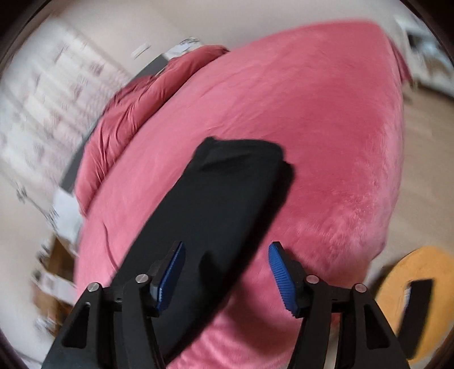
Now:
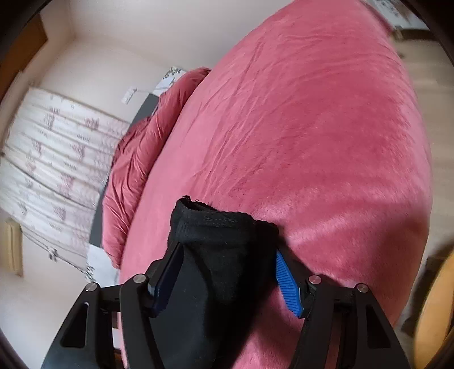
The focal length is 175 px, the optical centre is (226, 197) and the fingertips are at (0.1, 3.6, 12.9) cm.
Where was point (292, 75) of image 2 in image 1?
[316, 81]
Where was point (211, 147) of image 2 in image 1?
[229, 111]
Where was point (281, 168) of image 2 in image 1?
[299, 134]
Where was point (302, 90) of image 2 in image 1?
[322, 93]
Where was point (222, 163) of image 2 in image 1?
[242, 124]
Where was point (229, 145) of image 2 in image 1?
[250, 113]
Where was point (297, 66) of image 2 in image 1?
[321, 76]
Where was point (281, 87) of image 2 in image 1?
[304, 85]
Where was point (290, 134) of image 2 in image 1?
[307, 117]
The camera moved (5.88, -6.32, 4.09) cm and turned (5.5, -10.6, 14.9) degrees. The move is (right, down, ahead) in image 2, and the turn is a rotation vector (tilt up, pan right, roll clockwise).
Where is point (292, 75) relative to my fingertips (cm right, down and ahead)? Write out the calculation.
Same point in image 1: (316, 81)
Lens distortion: too large to triangulate
Estimated depth ≈ 19.7 cm
Right of the camera ≈ 9.8 cm
Down from the camera ≈ -17.9 cm
Offset = (right, down, depth) - fingertips = (9.8, -17.9, 19.7) - (0.1, 3.6, 12.9) = (9.7, -21.5, 6.8) cm
If I closed now, would that point be between the fingertips? no
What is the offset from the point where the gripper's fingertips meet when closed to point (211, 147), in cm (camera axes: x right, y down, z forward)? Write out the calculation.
Same point in image 1: (229, 111)
Lens distortion: small
Corrected for the turn = (229, 111) rotated by (-5.5, 10.6, -14.9) degrees = (241, 128)
Disparity in x = 241 - 211 = 30 px
Pixels from centre = 241 - 226 = 15 px
Depth = (focal length × move right - pixels from centre × move ahead) / disparity = (175 × 5.88 - 15 × 4.09) / 30 = (1029 - 61.35) / 30 = 967.65 / 30 = 32.3 cm
Right of the camera ≈ -2.9 cm
Down from the camera ≈ -9.4 cm
Offset = (right, down, depth) - fingertips = (-2.9, -9.4, 32.3) - (0.1, 3.6, 12.9) = (-3.0, -13.0, 19.4) cm
If I closed now, would that point be between the fingertips? no
